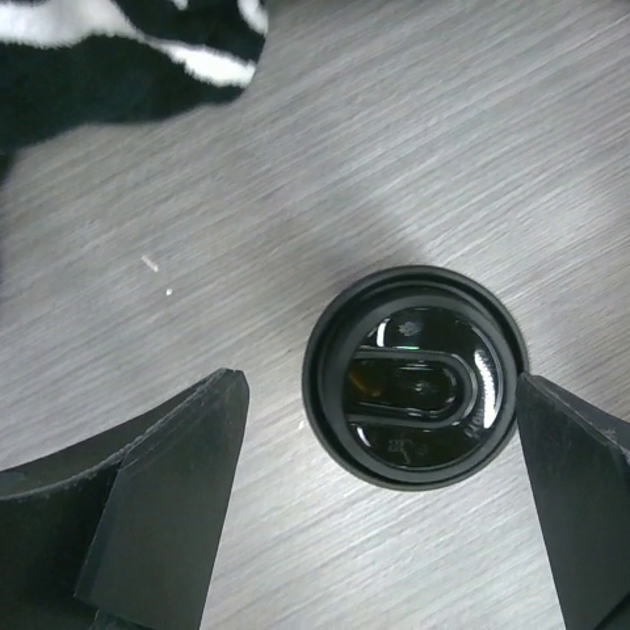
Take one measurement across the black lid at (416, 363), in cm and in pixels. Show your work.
True size ≈ 8.4 cm
Endpoints: (388, 486), (438, 268)
Size in pixels = √((438 − 388)² + (486 − 268)²) = 224 px
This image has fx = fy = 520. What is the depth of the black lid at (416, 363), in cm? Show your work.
Depth = focal length × true size ÷ size in pixels = 520 × 8.4 ÷ 224 = 19.5 cm
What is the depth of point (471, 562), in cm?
31.2
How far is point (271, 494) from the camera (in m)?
0.29
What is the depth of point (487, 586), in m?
0.32
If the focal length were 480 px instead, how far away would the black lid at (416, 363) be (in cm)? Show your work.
Depth = focal length × true size ÷ size in pixels = 480 × 8.4 ÷ 224 = 18.0 cm
